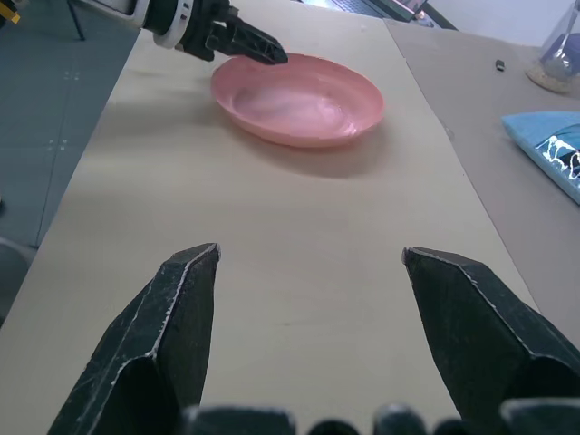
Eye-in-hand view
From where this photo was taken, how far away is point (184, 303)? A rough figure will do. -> 0.07 m.
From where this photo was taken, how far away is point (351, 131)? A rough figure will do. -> 0.41 m.
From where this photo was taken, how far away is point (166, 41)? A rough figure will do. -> 0.34 m.
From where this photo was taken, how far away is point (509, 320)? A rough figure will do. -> 0.06 m.
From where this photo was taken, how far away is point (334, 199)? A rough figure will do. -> 0.34 m.
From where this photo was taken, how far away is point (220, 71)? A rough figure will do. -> 0.39 m.
